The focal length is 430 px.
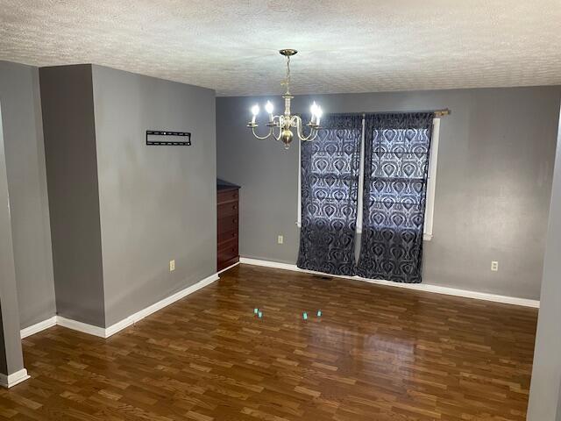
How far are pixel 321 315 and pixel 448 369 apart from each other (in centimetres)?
130

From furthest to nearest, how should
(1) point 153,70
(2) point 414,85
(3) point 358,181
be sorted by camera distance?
(3) point 358,181 > (2) point 414,85 > (1) point 153,70

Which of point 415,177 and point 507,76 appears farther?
point 415,177

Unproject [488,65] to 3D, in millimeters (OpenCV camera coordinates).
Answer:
(1488, -1037, 3086)

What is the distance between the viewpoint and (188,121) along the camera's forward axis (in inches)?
176

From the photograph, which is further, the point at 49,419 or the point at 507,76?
the point at 507,76

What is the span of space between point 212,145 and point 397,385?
124 inches

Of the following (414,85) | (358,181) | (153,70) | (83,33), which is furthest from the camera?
(358,181)

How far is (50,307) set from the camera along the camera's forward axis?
3.81 m

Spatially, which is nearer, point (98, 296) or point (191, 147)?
point (98, 296)

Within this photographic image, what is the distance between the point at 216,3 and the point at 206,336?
2752mm

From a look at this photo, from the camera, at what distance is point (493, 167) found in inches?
175

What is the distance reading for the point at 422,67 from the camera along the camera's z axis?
3.19 metres

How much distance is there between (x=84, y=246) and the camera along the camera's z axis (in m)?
3.62

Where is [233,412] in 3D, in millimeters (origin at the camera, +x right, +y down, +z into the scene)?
(-292, 1259, 2689)

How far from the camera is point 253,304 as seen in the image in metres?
4.41

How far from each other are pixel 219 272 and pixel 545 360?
14.1 ft

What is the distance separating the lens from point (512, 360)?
3350mm

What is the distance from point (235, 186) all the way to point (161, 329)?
2368mm

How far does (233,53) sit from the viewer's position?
2.78 meters

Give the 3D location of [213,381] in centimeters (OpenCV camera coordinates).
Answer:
(-47, 120, 302)

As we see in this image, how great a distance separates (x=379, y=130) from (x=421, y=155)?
21.2 inches

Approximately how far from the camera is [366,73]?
350 centimetres
